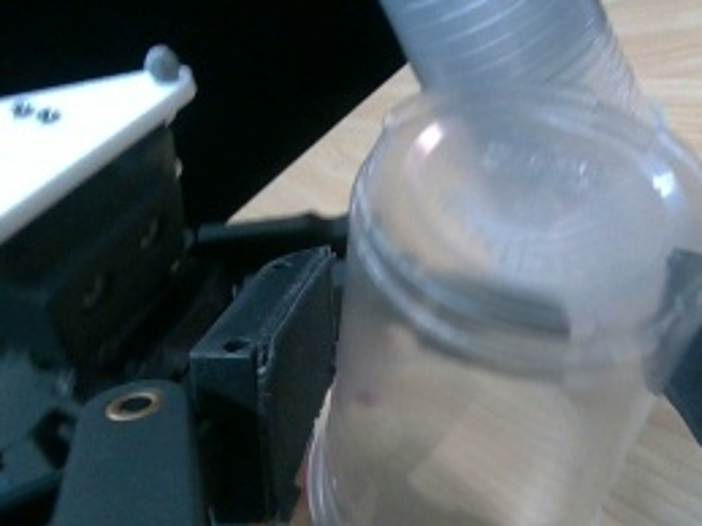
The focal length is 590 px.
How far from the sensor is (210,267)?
0.173 metres

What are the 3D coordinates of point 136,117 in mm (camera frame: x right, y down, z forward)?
(-46, -32, 136)

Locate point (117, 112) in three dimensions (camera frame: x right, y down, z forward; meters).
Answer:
(-0.050, -0.033, 0.137)

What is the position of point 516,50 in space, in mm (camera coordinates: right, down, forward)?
(42, -54, 146)

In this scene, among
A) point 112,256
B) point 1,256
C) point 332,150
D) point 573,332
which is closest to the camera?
point 573,332

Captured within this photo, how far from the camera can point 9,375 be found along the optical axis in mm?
152

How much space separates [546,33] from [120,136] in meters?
0.104

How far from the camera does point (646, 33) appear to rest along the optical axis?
1.320 ft

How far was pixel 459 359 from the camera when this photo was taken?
11.5 centimetres

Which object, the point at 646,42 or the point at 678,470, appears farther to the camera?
the point at 646,42

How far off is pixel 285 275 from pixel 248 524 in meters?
0.039

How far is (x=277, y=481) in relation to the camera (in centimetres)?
8.5

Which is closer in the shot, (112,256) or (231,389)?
(231,389)

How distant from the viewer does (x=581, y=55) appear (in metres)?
0.147

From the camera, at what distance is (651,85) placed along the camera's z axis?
1.146 ft

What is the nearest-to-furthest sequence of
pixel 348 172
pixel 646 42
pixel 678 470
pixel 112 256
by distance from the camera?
1. pixel 112 256
2. pixel 678 470
3. pixel 646 42
4. pixel 348 172

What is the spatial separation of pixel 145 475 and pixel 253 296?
0.116 ft

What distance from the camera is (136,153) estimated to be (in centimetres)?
14.4

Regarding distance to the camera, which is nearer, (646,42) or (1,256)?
(1,256)

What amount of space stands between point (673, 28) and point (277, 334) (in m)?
0.420

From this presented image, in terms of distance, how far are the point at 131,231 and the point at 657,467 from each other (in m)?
0.177

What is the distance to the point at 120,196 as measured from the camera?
0.144m

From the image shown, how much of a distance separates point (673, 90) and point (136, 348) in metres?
0.330
